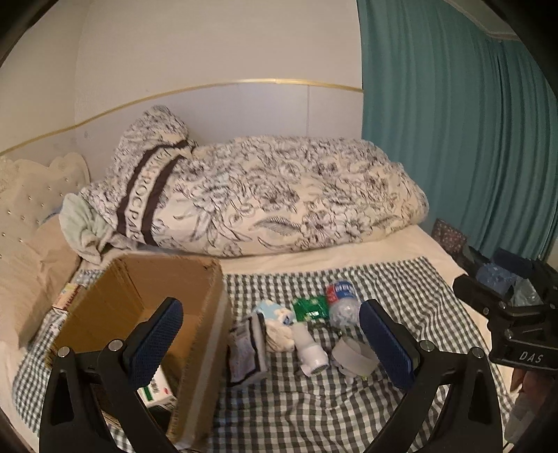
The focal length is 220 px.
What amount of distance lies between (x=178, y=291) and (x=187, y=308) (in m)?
0.05

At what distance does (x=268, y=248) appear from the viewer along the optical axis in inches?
22.34

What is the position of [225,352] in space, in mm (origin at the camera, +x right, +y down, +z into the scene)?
(-71, 176, 298)

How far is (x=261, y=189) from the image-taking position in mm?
578

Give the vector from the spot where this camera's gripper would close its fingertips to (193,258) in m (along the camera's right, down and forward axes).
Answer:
(-0.126, -0.004, 0.204)

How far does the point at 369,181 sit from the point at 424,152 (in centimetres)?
102.3

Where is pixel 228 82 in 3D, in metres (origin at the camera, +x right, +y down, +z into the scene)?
(-0.238, -0.886, 0.962)

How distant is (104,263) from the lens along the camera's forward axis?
55.6 cm

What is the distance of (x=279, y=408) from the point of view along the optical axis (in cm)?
24.9

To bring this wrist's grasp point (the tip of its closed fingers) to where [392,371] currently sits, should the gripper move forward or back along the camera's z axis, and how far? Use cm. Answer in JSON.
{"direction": "back", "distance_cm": 6.3}

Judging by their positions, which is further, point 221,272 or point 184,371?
point 221,272

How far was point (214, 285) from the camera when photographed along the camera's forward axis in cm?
28.9

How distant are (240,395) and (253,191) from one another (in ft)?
1.57

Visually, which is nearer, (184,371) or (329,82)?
(184,371)

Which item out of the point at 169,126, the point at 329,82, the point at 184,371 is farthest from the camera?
the point at 329,82

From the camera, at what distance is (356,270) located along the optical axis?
19.56 inches

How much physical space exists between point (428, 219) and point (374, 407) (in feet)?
5.87

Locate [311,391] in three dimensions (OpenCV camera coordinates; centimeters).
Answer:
(6.5, 24.0, 27.3)

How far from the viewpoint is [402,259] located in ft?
1.77

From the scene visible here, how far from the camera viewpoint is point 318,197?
1.987 ft

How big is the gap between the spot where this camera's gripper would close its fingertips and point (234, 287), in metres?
0.37

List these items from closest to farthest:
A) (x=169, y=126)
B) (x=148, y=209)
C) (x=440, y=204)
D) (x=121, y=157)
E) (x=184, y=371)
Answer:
1. (x=184, y=371)
2. (x=148, y=209)
3. (x=121, y=157)
4. (x=169, y=126)
5. (x=440, y=204)

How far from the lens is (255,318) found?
1.080ft

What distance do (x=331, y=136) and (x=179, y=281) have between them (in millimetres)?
1153

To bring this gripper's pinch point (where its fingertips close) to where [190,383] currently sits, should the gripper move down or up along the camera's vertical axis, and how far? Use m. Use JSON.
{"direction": "down", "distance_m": 0.110}

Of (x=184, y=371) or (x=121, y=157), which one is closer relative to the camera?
(x=184, y=371)

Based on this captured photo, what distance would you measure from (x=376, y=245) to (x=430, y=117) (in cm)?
124.0
